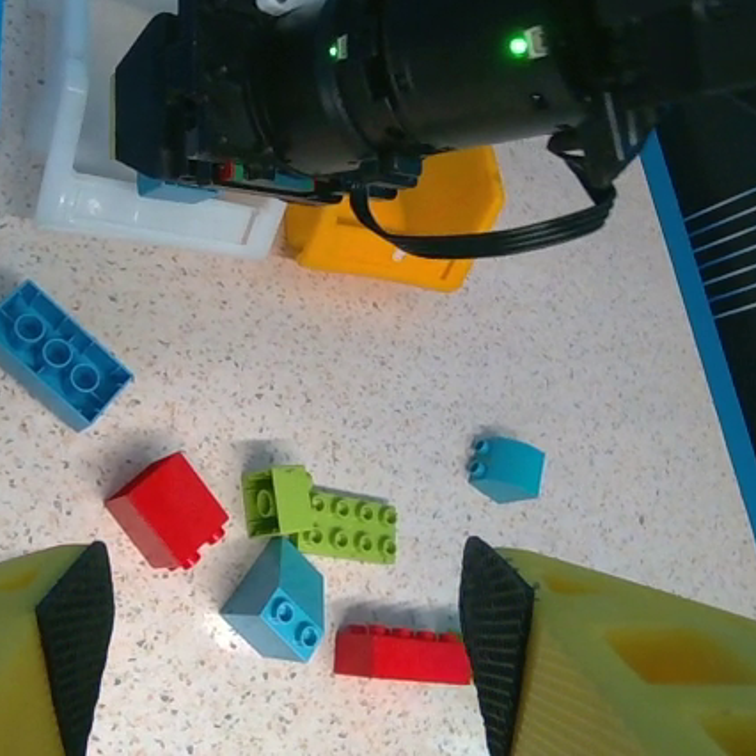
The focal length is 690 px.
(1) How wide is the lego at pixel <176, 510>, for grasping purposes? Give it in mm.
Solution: around 41 millimeters
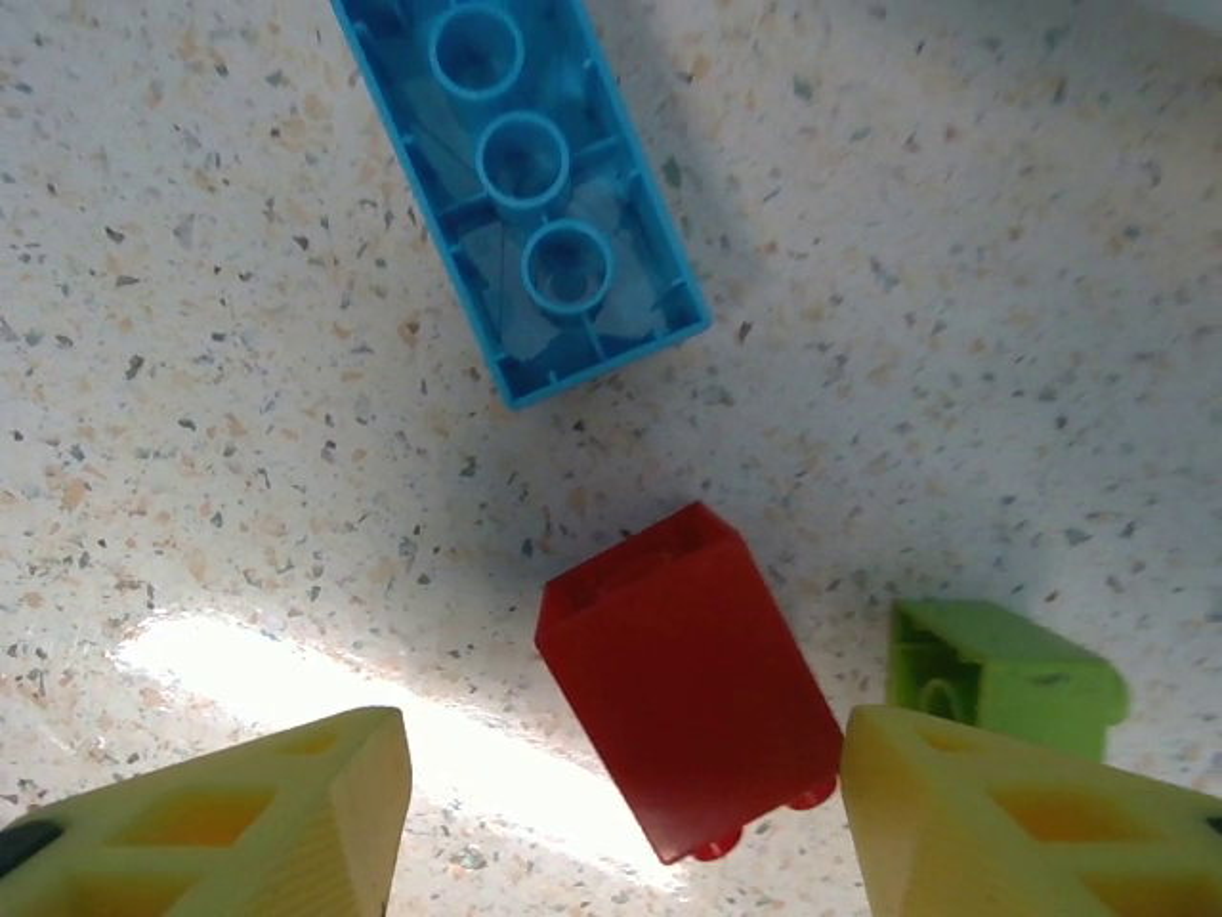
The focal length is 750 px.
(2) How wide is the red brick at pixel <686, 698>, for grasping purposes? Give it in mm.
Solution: around 31 millimeters
